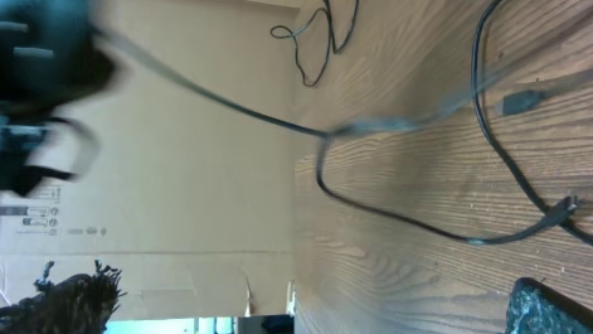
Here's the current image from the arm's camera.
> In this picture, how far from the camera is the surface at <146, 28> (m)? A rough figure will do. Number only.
0.97
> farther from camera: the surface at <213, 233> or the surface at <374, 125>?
surface at <213, 233>
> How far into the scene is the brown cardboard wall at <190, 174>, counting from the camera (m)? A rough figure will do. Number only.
0.96
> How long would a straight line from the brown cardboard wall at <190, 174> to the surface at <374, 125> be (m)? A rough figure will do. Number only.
0.54
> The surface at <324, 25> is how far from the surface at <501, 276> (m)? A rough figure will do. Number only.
0.61
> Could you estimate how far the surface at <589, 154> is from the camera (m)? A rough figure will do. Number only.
0.24
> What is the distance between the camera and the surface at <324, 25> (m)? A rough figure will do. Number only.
0.79
